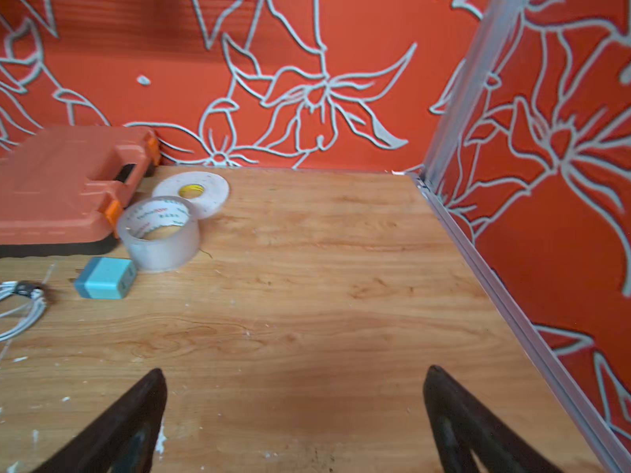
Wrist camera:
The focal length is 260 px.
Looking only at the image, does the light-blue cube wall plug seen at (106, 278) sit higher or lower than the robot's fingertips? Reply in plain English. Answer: The light-blue cube wall plug seen at (106, 278) is higher in the image.
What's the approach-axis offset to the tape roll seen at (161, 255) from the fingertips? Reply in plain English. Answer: The approach-axis offset between the TCP and the tape roll seen at (161, 255) is 21.5 centimetres.
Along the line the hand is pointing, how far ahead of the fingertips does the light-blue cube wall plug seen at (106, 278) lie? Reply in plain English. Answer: Counting only the direction the gripper points, the light-blue cube wall plug seen at (106, 278) is ahead of the jaw tips by 17.6 centimetres.
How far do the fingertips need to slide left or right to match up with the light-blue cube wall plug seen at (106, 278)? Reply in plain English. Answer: Laterally, the light-blue cube wall plug seen at (106, 278) lies away from the gripper tips by 21.3 centimetres to the left.
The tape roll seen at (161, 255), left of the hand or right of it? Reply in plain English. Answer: With respect to the fingers, the tape roll seen at (161, 255) is located on the left.
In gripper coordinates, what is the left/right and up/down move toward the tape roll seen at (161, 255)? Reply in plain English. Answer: The in-plane displacement from the gripper axis to the tape roll seen at (161, 255) amounts to 16.9 centimetres to the left and 8.3 centimetres down.
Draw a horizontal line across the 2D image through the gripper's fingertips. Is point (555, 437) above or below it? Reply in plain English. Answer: In the 2D image, point (555, 437) is below the gripper's fingertips.
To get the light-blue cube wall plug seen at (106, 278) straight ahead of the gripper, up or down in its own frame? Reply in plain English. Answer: In gripper coordinates, the vertical direction toward the light-blue cube wall plug seen at (106, 278) is down.
